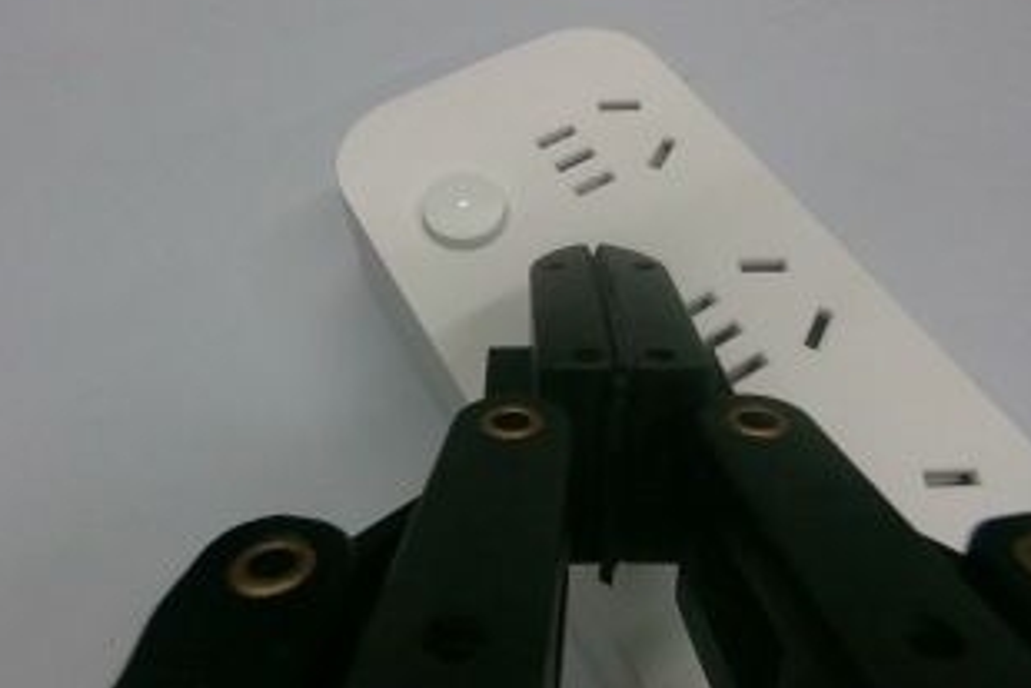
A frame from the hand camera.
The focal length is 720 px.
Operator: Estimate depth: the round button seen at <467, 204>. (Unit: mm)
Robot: 125 mm
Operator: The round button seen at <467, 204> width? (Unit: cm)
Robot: 1.4 cm
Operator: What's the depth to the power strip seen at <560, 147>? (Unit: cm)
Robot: 13.3 cm
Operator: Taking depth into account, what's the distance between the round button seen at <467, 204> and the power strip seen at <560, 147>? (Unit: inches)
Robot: 0.9 in
